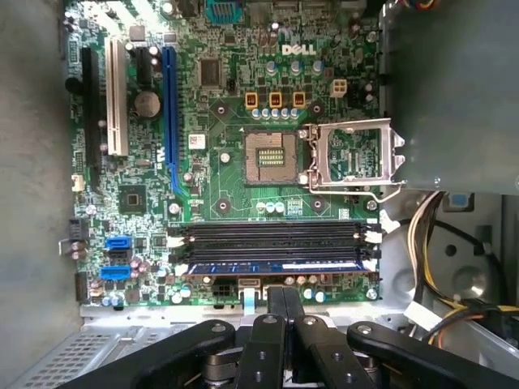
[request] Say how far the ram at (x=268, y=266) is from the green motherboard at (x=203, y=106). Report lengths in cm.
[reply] Straight line: 13.2 centimeters.
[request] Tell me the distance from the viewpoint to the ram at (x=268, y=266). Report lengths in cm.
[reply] I'd estimate 23.9 centimeters.
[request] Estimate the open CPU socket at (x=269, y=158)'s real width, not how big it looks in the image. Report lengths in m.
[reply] Somewhere near 0.040 meters.
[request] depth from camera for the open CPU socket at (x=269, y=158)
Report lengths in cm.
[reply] It's roughly 25.1 centimeters from the lens.
